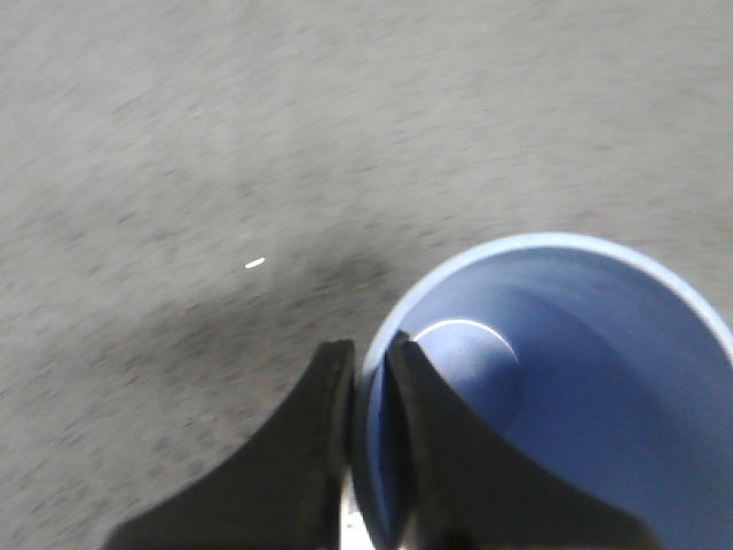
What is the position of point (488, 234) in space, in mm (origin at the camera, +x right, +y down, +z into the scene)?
(63, -8, 290)

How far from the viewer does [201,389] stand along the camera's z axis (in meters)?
0.243

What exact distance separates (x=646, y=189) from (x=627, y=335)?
0.201 metres

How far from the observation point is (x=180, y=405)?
0.240 metres

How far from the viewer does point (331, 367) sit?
0.107 meters

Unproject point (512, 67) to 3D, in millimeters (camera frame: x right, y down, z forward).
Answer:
(82, -103, 319)

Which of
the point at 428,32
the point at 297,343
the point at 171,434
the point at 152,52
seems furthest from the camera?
the point at 428,32

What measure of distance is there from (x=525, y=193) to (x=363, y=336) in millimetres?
117

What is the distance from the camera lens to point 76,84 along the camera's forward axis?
26.6 centimetres

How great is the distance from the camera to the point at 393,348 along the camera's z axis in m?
0.116

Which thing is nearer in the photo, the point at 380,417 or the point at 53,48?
the point at 380,417

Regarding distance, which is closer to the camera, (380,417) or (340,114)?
(380,417)

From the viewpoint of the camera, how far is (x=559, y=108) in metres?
0.318

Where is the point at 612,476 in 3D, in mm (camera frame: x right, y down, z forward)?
(63, 59, 147)

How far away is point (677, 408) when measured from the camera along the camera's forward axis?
13.4 cm

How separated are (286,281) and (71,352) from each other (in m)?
0.094

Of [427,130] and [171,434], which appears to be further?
[427,130]

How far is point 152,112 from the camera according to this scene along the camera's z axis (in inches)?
10.63

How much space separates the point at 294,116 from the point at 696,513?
23.1 centimetres

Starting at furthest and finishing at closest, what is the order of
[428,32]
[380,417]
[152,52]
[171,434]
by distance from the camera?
1. [428,32]
2. [152,52]
3. [171,434]
4. [380,417]

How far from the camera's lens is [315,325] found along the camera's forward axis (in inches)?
10.23

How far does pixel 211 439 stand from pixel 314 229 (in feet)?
0.340

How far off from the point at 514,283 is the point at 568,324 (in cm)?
2.0
